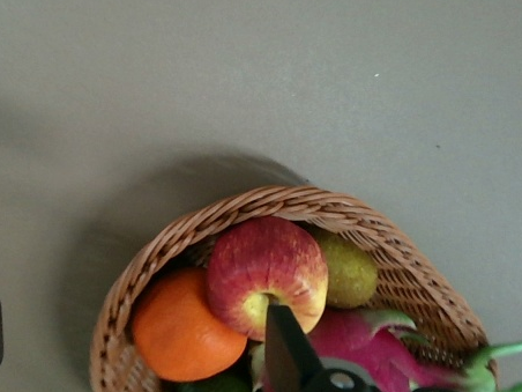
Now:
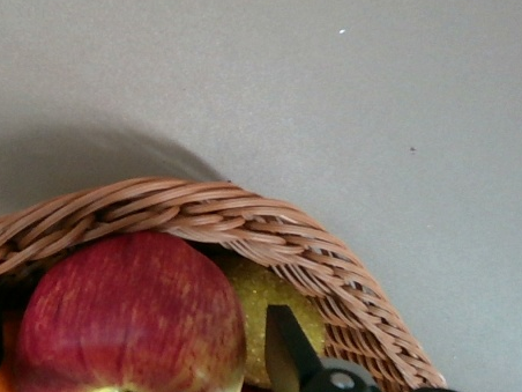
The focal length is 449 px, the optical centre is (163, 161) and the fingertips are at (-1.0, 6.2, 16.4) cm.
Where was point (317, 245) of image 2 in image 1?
[366, 217]
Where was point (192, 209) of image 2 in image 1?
[290, 202]
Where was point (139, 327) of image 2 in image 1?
[274, 260]
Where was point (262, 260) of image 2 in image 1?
[333, 229]
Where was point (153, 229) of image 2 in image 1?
[270, 215]
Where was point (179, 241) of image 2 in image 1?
[285, 220]
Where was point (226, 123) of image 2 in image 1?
[303, 143]
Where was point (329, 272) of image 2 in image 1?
[376, 233]
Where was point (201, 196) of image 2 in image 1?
[295, 194]
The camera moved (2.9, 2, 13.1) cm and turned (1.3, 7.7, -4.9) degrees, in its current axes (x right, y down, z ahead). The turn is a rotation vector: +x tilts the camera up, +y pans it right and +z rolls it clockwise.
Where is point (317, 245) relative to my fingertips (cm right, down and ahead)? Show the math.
In image 1: (366, 217)
Lens distortion: small, but the shift is too small to rely on once the turn is undone
Depth by eye: about 17.6 cm
Right of the camera = (x - centre x) * depth / focal length = (317 - 163) * 17.6 / 449 = 6.0 cm
Down from the camera = (y - centre y) * depth / focal length = (245 - 161) * 17.6 / 449 = 3.3 cm
Offset = (right, down, depth) - fingertips = (6.0, 3.3, 17.6) - (-1.0, 6.2, 16.4) = (7.0, -2.9, 1.2) cm
Would closing now pinch that exact spot? no
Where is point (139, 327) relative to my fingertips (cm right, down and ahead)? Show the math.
In image 1: (274, 260)
Lens distortion: small
Corrected for the turn = (274, 260) rotated by (-1.3, -7.7, 4.9) degrees = (203, 275)
Disparity in x = 203 - 139 = 64 px
Pixels from centre = 203 - 163 = 40 px
Depth = (focal length * move right - pixels from centre * move ahead) / disparity = (449 * 2.9 - 40 * 13.1) / 64 = (1302.1 - 524) / 64 = 778.1 / 64 = 12.2 cm
Right of the camera = (x - centre x) * depth / focal length = (139 - 163) * 12.2 / 449 = -0.7 cm
Down from the camera = (y - centre y) * depth / focal length = (327 - 161) * 12.2 / 449 = 4.5 cm
Offset = (right, down, depth) - fingertips = (-0.7, 4.5, 12.2) - (-1.0, 6.2, 16.4) = (0.3, -1.7, -4.2) cm
Would closing now pinch that exact spot? no
